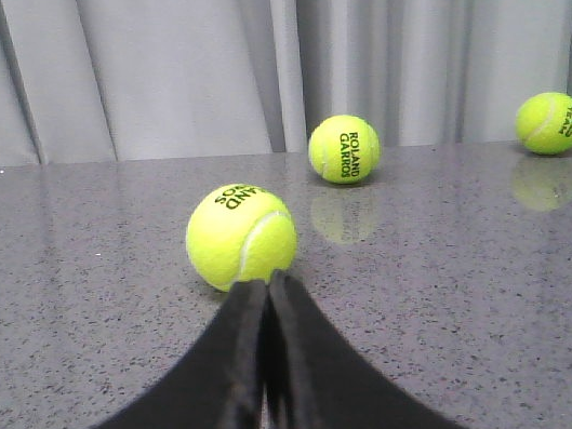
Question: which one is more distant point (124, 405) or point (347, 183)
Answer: Point (347, 183).

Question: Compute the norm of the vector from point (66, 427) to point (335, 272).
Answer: 7.3 in.

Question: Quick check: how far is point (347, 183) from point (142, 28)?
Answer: 11.8 in.

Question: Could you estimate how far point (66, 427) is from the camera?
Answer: 9.2 in.

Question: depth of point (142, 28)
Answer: 23.6 in.

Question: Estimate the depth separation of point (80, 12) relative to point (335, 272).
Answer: 9.5 in.

